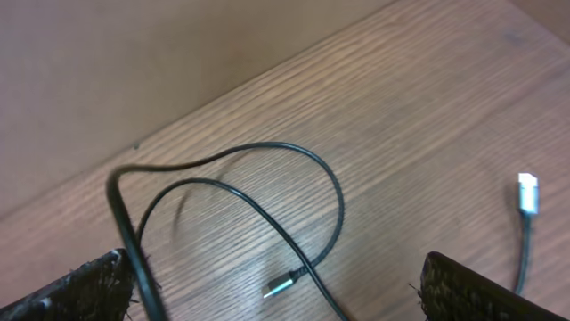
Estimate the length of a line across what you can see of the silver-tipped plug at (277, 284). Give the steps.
True size ≈ 2.8 cm
Opposite edges: (262, 294), (291, 277)
Size in pixels = √((291 - 262)² + (294 - 277)²) = 34 px
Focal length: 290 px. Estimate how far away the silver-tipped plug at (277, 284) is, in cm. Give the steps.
Distance from the camera = focal length · true size / size in pixels = 290 · 2.8 / 34 = 23.9 cm
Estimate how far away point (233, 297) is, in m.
0.248
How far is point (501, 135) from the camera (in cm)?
26.4
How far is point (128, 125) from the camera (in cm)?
29.7
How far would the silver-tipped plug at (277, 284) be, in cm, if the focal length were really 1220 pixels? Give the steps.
Distance from the camera = focal length · true size / size in pixels = 1220 · 2.8 / 34 = 100.5 cm
